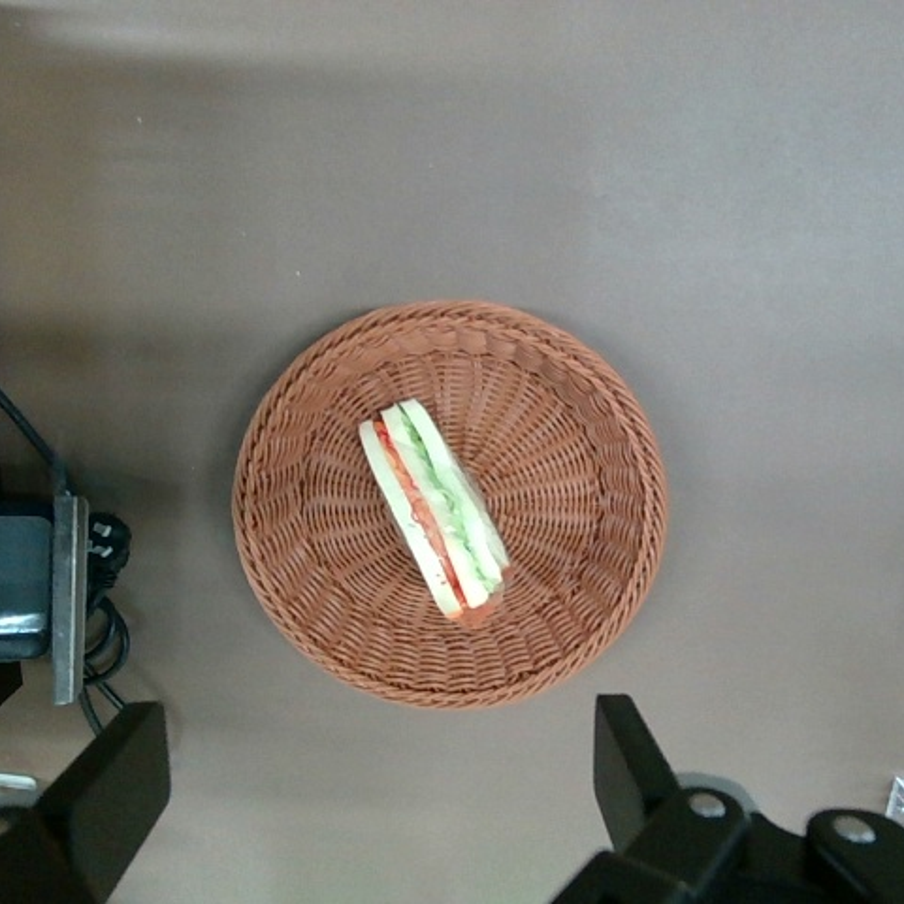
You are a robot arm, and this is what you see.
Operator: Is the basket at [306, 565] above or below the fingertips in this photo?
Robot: The basket at [306, 565] appears above the fingertips in the photo.
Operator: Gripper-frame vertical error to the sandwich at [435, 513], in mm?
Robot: In the gripper's frame, the vertical correction needed to align with the sandwich at [435, 513] is 27 mm down.
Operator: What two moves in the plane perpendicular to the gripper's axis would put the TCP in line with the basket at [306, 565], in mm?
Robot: Aligning the claw with the basket at [306, 565] in gripper coordinates takes 113 mm left and 86 mm down.
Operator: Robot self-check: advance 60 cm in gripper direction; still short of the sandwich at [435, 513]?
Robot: Nope
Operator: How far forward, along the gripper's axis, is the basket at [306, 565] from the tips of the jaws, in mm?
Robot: The basket at [306, 565]: 365 mm.
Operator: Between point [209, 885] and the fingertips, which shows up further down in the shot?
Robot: In the shot, point [209, 885] appears further down.
